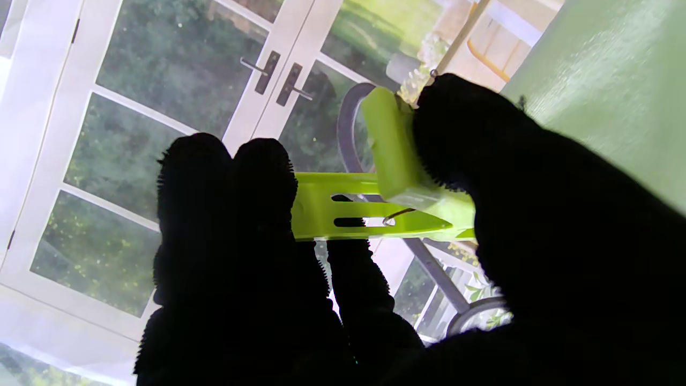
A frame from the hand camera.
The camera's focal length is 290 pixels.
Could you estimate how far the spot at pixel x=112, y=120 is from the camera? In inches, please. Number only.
19.1
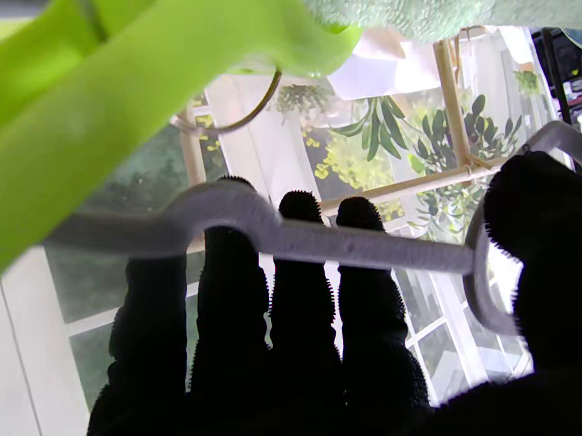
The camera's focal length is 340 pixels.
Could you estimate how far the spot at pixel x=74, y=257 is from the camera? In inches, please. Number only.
14.6
